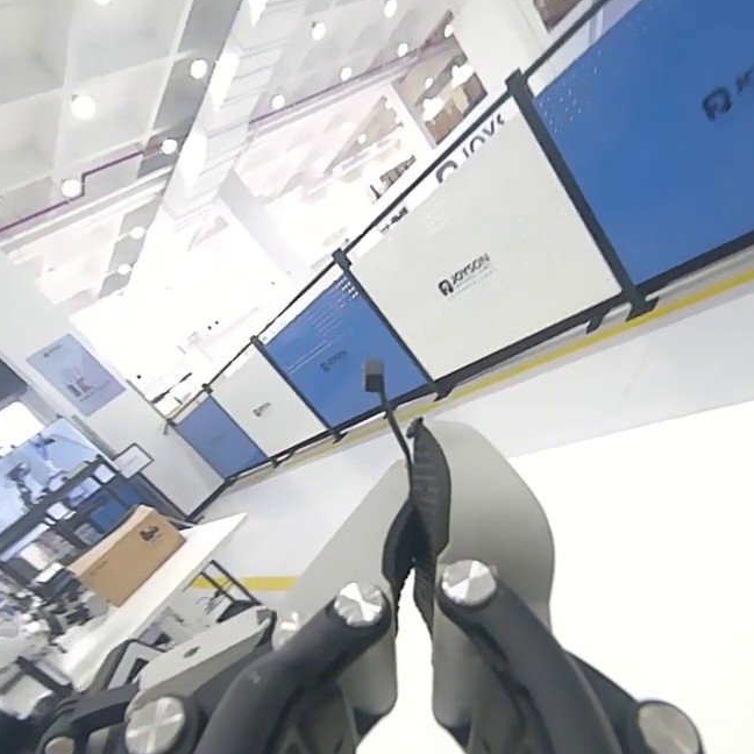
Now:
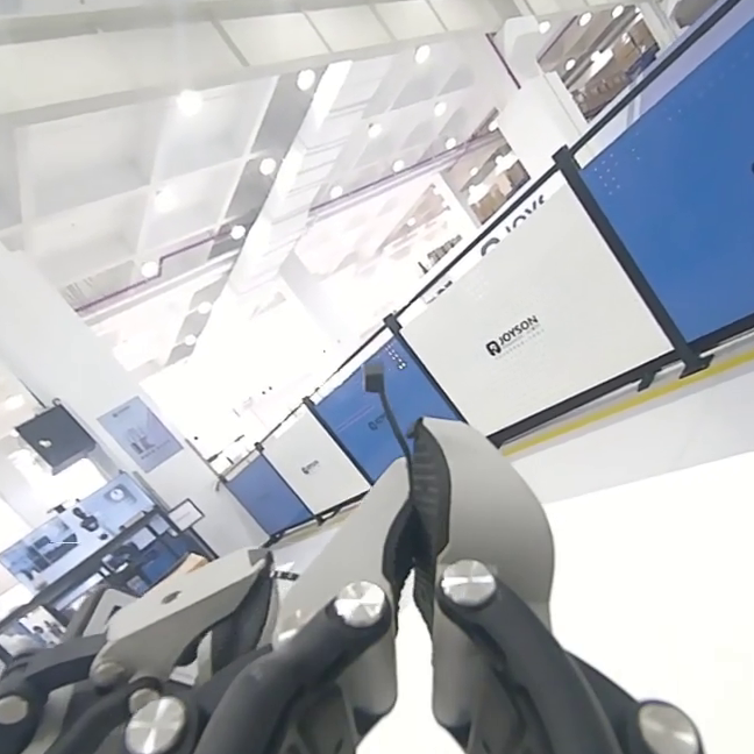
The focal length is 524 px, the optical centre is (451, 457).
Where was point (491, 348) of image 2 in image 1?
[443, 287]
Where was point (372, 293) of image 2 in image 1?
[322, 219]
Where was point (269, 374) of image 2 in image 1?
[214, 307]
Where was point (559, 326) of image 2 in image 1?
[510, 265]
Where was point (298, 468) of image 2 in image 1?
[249, 410]
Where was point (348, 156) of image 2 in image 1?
[290, 60]
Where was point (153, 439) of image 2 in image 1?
[90, 380]
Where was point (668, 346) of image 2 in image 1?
[616, 288]
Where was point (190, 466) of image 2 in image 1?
[134, 408]
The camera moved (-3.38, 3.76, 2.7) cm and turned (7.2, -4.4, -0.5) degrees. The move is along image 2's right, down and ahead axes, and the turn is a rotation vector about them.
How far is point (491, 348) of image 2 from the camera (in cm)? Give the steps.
Match in image 1: (443, 287)
Lens distortion: small
Corrected for the turn = (443, 287) rotated by (-7.2, 4.4, 0.5) degrees = (484, 357)
Shift in y = 357 - 348 = 9 px, too small to triangulate
Depth by eye ≈ 295.9 cm
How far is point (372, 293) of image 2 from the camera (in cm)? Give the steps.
Match in image 1: (322, 219)
Lens distortion: small
Corrected for the turn = (322, 219) rotated by (-7.2, 4.4, 0.5) degrees = (371, 297)
Shift in y = 297 - 293 = 4 px, too small to triangulate
Depth by eye ≈ 593.6 cm
